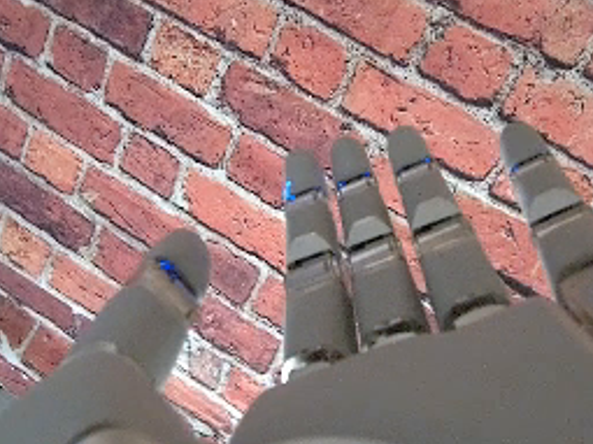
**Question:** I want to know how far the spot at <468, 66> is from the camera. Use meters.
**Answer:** 0.531 m

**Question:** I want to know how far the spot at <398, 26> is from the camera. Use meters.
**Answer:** 0.544 m

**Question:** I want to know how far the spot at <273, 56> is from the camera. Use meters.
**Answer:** 0.593 m

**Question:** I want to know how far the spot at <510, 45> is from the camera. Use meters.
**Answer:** 0.515 m

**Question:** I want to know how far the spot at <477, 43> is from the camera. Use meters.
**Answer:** 0.524 m

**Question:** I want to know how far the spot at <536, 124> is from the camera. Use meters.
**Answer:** 0.522 m

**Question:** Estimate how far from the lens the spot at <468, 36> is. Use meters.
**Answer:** 0.525 m

